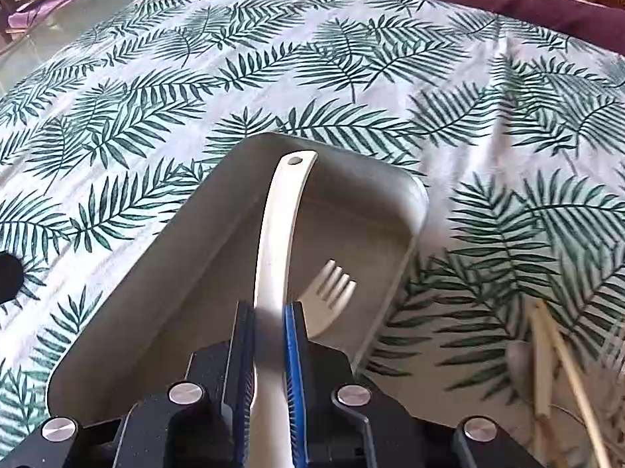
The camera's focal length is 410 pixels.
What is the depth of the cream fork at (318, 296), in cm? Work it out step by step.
Real size ≈ 2.5 cm
Opposite edges: (306, 287), (341, 314)
Apparent size = √((341 − 306)² + (314 − 287)²) = 44 px
Distance from the camera = focal length × real size / apparent size = 410 × 2.5 / 44 = 23.3 cm
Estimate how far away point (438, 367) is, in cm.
19.7
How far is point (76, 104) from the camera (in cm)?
42.7
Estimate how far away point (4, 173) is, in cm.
36.6
